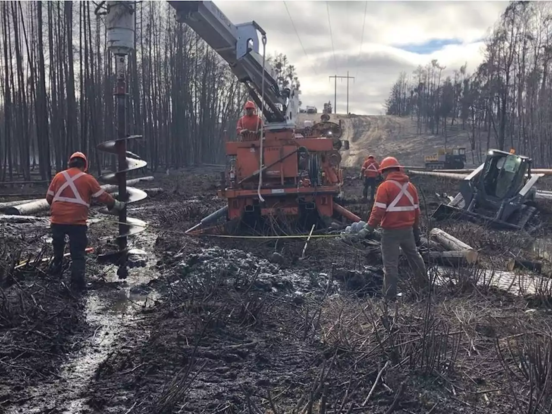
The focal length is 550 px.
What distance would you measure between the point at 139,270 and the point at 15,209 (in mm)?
5818

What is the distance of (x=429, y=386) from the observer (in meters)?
4.16

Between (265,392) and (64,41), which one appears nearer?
(265,392)

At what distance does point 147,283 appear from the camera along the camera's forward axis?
7.44m

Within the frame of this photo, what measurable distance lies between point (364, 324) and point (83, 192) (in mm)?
3908

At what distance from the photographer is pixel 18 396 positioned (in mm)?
4031

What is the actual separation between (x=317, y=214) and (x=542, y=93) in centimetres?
3371

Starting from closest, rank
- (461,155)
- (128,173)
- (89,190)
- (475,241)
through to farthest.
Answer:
(89,190)
(475,241)
(128,173)
(461,155)

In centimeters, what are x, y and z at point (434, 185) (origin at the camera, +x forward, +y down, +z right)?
(2295, -91, 662)

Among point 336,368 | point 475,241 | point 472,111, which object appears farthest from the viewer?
point 472,111

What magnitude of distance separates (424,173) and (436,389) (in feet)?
80.2

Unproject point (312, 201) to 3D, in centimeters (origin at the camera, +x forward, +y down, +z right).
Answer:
(1062, -10, 69)

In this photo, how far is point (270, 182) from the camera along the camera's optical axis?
419 inches

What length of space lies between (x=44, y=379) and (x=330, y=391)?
2.26 metres

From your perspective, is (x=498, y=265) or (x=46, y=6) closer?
(x=498, y=265)

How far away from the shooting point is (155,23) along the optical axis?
115 ft

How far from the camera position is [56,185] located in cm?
691

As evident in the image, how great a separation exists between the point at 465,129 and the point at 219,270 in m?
62.9

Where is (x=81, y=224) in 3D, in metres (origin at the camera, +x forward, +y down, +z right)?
(6.99, 0.22, -2.47)

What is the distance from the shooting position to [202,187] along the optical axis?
82.4ft

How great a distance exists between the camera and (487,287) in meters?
6.64

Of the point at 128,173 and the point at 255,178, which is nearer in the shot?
the point at 255,178

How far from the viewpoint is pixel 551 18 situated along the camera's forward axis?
1423 inches
